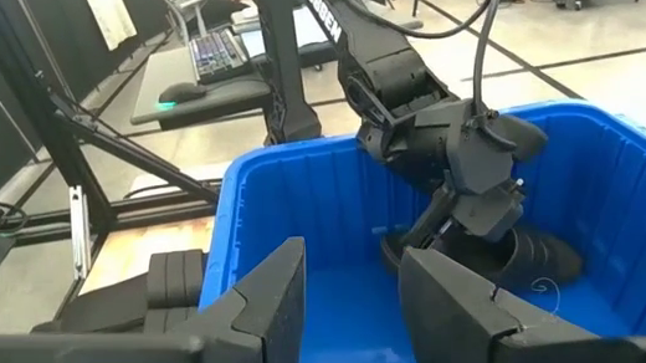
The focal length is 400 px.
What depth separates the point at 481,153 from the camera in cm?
33.5

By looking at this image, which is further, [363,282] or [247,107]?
[247,107]

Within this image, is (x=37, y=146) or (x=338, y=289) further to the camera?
(x=37, y=146)

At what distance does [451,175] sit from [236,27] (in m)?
1.063

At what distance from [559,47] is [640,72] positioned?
68.2cm

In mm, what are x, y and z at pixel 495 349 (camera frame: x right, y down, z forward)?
(25, 24, 59)

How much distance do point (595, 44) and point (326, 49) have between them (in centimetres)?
315.6

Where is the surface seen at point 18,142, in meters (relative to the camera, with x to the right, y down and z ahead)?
(-2.134, -0.274, 2.736)

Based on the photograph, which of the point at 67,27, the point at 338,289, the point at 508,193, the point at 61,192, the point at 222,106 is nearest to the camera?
the point at 508,193

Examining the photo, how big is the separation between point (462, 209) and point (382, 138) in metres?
0.106

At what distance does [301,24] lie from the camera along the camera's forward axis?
3.849 feet

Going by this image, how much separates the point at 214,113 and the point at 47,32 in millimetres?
3070

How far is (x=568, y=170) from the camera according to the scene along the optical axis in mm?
504

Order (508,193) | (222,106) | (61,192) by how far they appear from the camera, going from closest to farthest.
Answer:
(508,193) < (222,106) < (61,192)

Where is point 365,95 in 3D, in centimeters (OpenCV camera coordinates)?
(4.0, -8.1, 38.2)

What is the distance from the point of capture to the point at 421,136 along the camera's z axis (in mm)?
365

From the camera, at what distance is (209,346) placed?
0.036 metres

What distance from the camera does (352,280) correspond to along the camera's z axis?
56.0cm

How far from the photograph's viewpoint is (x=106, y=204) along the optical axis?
0.702m

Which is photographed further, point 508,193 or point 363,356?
point 363,356

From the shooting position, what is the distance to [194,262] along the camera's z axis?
56.1 centimetres

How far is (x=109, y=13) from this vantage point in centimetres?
391.0

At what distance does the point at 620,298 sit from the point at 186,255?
541mm
